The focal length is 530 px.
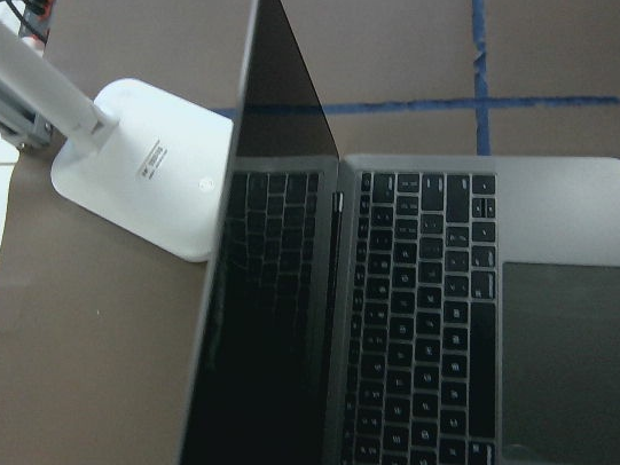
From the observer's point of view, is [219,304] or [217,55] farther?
[217,55]

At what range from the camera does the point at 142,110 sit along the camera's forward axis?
0.455 m

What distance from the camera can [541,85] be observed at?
1.394 feet

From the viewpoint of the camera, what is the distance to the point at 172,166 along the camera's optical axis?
17.16 inches

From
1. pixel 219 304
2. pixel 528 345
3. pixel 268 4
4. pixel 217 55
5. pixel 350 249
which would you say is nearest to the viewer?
pixel 219 304

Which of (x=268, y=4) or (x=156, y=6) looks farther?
(x=156, y=6)

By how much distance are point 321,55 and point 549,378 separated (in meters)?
0.316

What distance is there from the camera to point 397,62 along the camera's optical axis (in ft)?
1.485

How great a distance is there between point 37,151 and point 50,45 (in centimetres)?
11.5

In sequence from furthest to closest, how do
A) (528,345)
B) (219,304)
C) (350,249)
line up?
(350,249) → (528,345) → (219,304)

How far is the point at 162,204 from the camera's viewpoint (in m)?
0.430

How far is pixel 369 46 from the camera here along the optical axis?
0.462m

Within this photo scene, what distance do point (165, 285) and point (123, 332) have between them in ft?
0.160

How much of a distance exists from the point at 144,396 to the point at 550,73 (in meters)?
0.406

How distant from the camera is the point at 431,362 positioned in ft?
1.231

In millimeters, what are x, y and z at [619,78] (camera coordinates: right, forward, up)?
(243, 416, 121)

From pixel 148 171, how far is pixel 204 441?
0.299 metres

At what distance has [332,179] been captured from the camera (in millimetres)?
406

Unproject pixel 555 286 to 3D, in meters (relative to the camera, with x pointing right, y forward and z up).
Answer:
(0.174, 0.376, -0.039)

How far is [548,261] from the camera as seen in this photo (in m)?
0.382

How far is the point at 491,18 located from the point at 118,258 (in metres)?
0.370

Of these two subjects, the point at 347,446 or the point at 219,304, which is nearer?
the point at 219,304

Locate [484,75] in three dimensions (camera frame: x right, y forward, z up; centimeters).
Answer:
(14.2, 43.6, 12.9)
